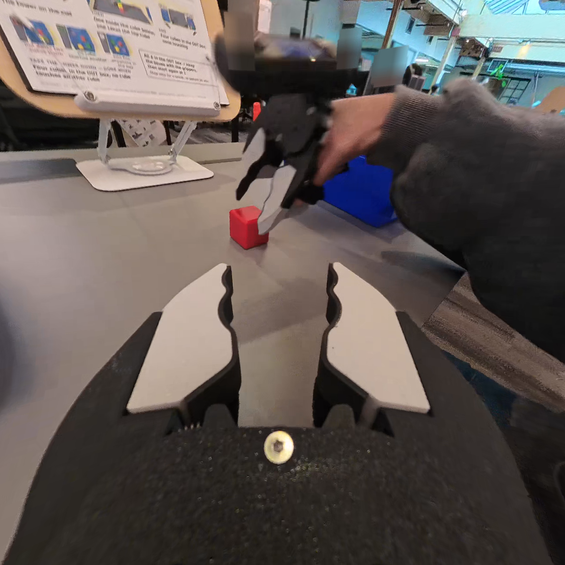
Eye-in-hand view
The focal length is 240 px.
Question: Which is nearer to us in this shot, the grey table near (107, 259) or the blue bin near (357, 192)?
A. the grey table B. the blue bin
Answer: A

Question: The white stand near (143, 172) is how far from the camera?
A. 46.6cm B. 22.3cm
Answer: A

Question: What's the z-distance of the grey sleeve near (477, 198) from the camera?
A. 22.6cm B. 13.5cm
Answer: A

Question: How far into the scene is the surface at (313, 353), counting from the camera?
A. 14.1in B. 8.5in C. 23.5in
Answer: B

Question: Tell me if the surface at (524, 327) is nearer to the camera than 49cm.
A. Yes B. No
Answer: A

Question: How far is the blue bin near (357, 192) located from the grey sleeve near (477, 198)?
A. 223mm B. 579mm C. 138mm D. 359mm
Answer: A

